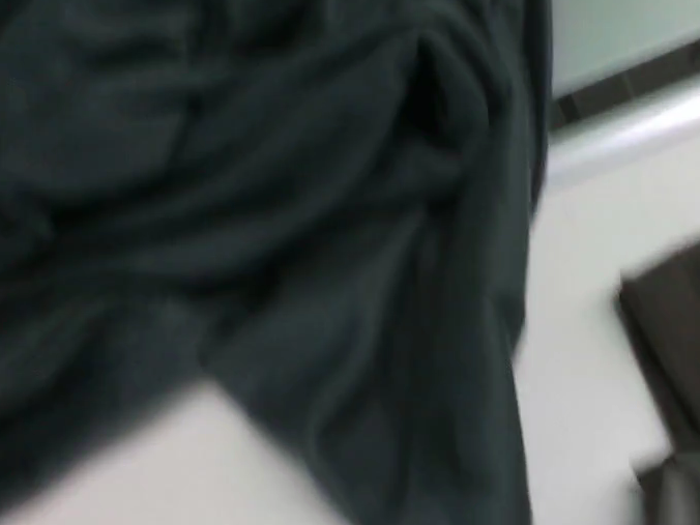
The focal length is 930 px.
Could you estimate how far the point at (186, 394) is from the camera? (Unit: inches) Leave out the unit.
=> 8.4
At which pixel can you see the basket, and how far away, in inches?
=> Basket not visible.
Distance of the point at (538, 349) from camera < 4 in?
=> No.
